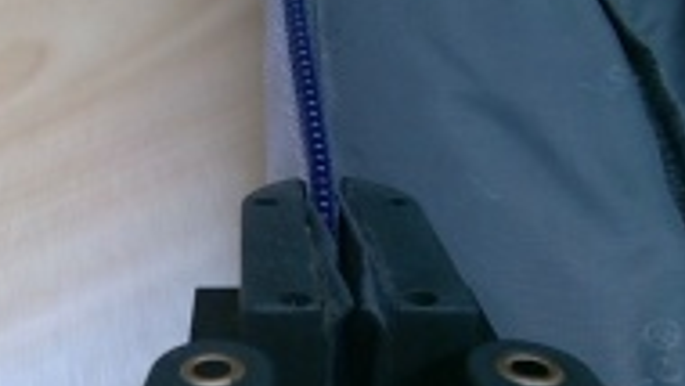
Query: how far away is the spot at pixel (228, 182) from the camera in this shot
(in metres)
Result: 0.172 m.
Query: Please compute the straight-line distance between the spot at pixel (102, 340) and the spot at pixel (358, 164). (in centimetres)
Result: 6.9 cm.
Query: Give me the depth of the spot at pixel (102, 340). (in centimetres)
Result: 14.7 cm.
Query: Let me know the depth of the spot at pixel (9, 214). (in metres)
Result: 0.159 m.
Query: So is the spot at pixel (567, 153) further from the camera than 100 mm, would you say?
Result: Yes.
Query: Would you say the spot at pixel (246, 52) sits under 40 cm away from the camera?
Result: Yes.
